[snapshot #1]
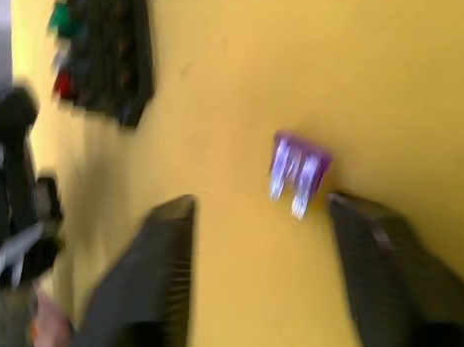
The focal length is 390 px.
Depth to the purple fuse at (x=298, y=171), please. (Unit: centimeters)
Approximately 10.4 centimeters.
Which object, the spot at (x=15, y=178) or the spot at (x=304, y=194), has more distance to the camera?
The spot at (x=15, y=178).
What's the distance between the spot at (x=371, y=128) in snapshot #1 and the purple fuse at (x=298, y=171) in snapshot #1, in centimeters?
Approximately 2.1 centimeters.
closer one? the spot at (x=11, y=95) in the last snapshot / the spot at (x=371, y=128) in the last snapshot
The spot at (x=371, y=128) in the last snapshot.
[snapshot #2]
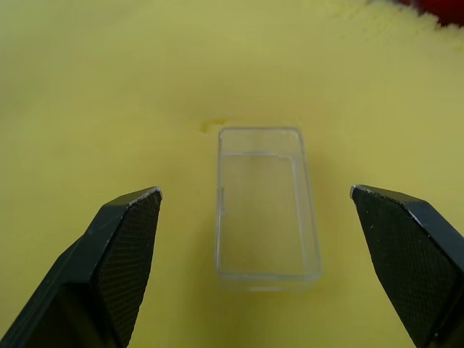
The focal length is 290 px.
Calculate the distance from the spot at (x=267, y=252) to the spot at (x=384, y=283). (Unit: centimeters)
Approximately 4.2 centimeters.
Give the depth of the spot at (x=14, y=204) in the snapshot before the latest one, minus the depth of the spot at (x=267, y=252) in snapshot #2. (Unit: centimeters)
10.7 centimeters.
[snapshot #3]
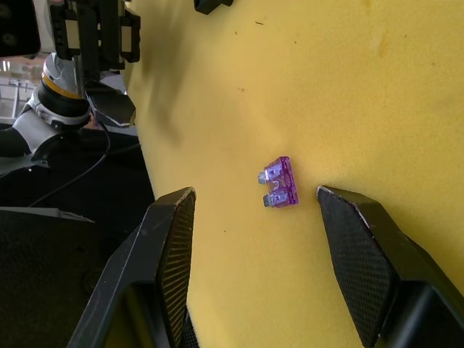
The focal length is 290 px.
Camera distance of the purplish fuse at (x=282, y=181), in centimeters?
Approximately 11.0 centimeters.
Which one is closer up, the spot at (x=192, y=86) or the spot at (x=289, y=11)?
The spot at (x=289, y=11).
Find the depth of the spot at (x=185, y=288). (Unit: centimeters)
Approximately 8.2 centimeters.
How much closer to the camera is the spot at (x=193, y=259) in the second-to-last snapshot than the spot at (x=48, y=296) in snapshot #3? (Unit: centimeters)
11.4 centimeters.
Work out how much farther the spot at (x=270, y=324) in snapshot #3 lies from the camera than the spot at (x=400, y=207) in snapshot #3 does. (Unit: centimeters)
Approximately 4.1 centimeters.
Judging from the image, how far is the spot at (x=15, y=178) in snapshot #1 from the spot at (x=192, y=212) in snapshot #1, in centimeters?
Approximately 17.9 centimeters.
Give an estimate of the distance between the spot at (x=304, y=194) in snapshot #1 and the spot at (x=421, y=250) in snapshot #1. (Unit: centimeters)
Approximately 3.9 centimeters.
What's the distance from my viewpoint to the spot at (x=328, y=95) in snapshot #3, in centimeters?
Approximately 9.7 centimeters.
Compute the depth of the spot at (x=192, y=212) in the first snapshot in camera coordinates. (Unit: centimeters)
Approximately 8.9 centimeters.
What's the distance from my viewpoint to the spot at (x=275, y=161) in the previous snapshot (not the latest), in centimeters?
Approximately 13.5 centimeters.
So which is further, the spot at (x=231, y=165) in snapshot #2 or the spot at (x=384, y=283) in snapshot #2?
The spot at (x=231, y=165) in snapshot #2.
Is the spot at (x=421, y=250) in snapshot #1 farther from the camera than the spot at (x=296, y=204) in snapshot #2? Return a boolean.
False
